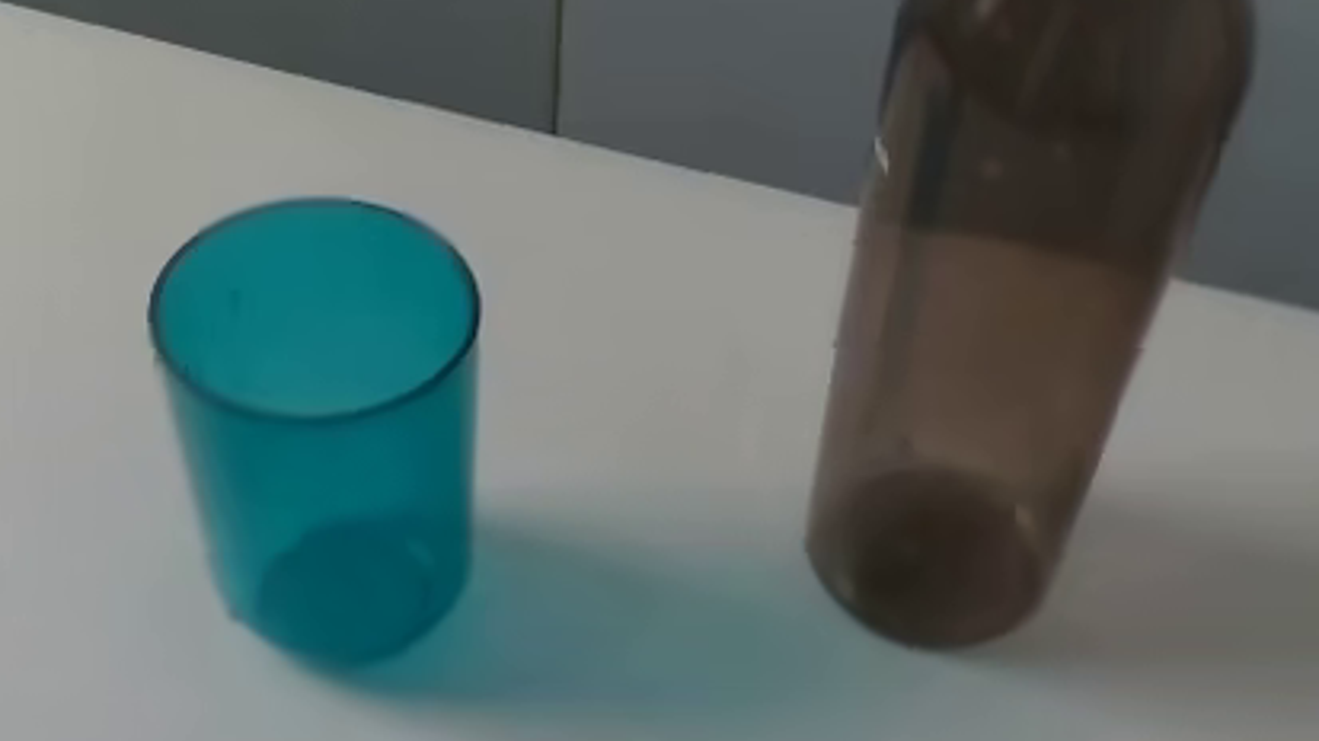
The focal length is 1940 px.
Let me know the depth of the bottle.
Options: 0.36 m | 0.24 m

0.36 m

Measure longest side of the teal cup.
Options: 0.02 m | 0.06 m | 0.03 m | 0.11 m

0.11 m

Tell me the width of the teal cup in the real world.
Options: 0.06 m | 0.04 m | 0.11 m | 0.02 m

0.06 m

i need the depth for the teal cup
Options: 0.39 m | 0.61 m | 0.25 m | 0.94 m

0.39 m

Any idea how far the teal cup at (317, 423) is from the bottle at (1036, 218)?
Options: 0.05 m | 0.08 m | 0.25 m | 0.14 m

0.14 m

